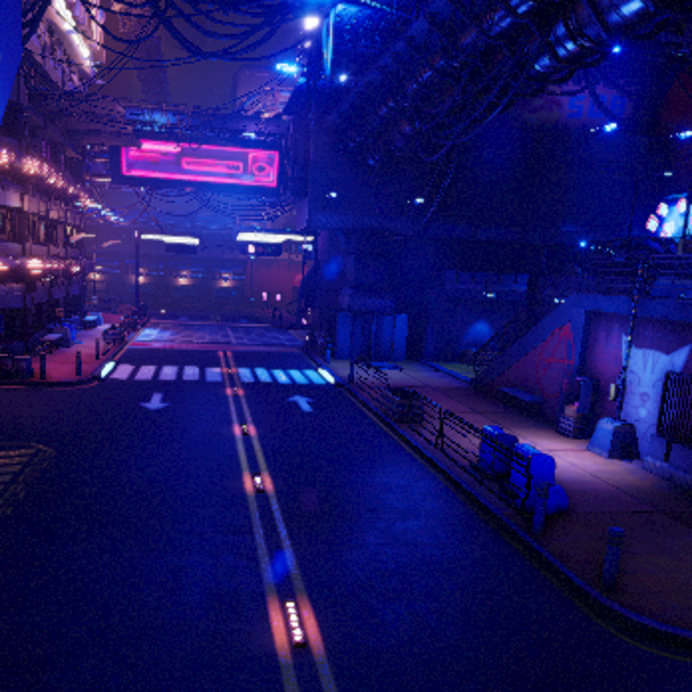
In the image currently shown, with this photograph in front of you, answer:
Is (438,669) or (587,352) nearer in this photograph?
(438,669)

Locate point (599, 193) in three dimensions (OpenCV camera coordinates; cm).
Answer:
(1427, -841, 3796)

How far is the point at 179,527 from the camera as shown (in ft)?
39.8

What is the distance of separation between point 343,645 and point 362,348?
91.5 ft

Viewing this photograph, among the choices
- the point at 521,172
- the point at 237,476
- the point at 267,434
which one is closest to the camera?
the point at 237,476

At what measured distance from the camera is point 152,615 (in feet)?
29.4

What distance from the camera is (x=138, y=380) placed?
27017 millimetres

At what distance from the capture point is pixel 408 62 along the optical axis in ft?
76.1

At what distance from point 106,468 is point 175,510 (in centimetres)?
335

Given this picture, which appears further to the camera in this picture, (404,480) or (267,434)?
(267,434)

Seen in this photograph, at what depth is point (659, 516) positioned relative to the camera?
14.3 metres

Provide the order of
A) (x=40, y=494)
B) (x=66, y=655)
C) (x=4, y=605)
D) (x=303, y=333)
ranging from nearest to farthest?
1. (x=66, y=655)
2. (x=4, y=605)
3. (x=40, y=494)
4. (x=303, y=333)

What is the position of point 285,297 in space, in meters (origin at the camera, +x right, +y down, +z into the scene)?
(-7.64, -5.53, 77.91)

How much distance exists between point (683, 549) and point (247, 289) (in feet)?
222

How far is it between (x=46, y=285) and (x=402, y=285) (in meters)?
20.4

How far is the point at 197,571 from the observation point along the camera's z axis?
34.2ft

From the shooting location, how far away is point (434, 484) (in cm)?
1600

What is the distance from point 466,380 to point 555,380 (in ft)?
25.3

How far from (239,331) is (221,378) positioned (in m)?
22.0

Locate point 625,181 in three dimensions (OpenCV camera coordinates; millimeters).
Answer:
(15790, -9111, 38232)

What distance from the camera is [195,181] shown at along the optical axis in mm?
52435

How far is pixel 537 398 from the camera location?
2383cm

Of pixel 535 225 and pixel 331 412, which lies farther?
pixel 535 225
